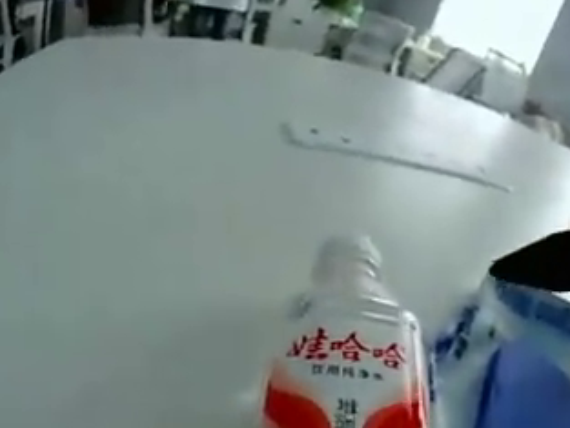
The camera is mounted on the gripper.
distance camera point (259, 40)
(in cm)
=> Approximately 283.1 centimeters.
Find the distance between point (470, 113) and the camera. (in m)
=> Somewhere near 0.821 meters.
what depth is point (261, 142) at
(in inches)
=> 13.9 inches, roughly.
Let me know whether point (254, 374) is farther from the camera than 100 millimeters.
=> Yes.
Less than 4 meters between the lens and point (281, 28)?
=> Yes.
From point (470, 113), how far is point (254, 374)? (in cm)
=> Looks like 86.3 centimeters.
